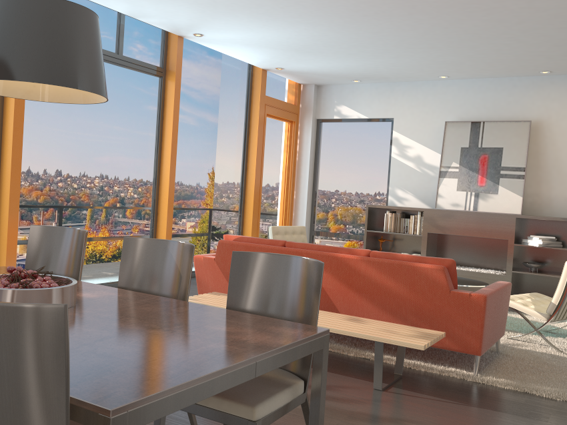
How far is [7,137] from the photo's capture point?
5.56m

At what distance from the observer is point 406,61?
804cm

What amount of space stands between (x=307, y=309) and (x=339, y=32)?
4.96 m

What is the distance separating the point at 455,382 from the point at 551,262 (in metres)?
4.73

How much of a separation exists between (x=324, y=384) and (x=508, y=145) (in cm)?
695

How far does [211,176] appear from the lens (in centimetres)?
849

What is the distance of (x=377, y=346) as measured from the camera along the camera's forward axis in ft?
12.7

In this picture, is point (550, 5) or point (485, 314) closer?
point (485, 314)

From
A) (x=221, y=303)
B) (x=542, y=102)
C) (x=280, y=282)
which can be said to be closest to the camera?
(x=280, y=282)

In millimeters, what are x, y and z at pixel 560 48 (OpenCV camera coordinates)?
(3243, -1917, 6941)

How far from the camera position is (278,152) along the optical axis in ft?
32.4

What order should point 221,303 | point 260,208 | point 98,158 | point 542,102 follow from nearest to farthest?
1. point 221,303
2. point 98,158
3. point 542,102
4. point 260,208

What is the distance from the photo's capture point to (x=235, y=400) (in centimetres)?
218

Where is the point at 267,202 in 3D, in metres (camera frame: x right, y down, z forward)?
(-0.27, -0.17, 9.67)

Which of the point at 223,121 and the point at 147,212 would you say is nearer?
the point at 147,212

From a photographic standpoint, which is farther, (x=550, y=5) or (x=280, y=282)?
(x=550, y=5)

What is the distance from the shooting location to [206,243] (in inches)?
335

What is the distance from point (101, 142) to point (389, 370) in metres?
4.17

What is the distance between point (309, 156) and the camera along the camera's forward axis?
1012 centimetres

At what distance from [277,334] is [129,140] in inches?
210

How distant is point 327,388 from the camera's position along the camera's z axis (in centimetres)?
385

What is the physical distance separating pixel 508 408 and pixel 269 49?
5564mm

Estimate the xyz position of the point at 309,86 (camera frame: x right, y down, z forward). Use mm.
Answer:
(440, -2170, 10136)
